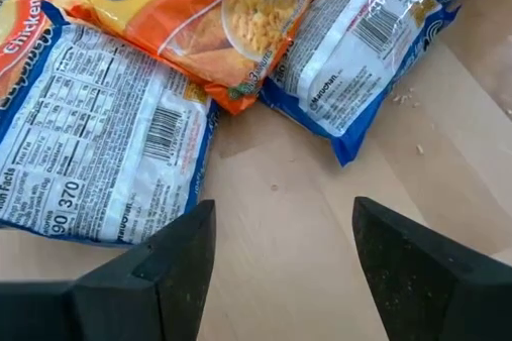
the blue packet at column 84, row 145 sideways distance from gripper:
10 centimeters to the left.
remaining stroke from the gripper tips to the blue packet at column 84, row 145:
6 centimeters.
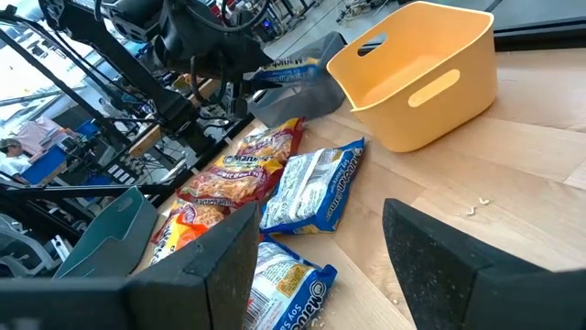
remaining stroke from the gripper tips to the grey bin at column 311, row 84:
40 centimeters.
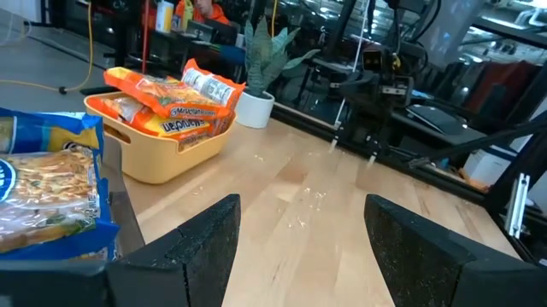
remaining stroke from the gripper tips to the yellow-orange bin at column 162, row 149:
22 centimeters.
